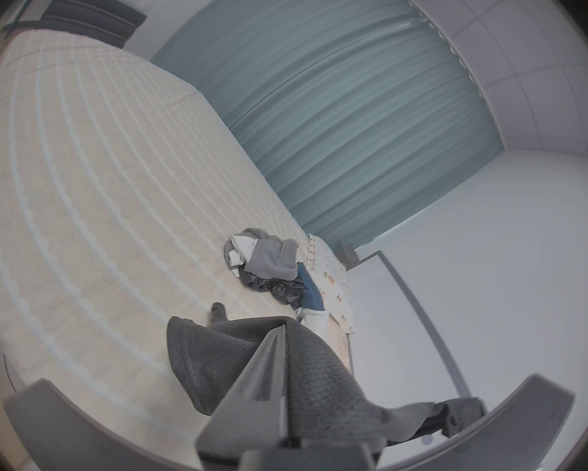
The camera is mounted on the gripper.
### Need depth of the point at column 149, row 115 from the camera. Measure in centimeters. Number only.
44.0

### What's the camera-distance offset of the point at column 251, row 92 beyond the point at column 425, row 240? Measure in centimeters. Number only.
19.5

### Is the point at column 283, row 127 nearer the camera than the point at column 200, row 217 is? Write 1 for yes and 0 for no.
0

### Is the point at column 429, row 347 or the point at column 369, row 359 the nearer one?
point at column 429, row 347

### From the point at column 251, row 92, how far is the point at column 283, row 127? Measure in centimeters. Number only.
47.9

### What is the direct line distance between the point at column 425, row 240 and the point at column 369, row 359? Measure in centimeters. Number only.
97.2

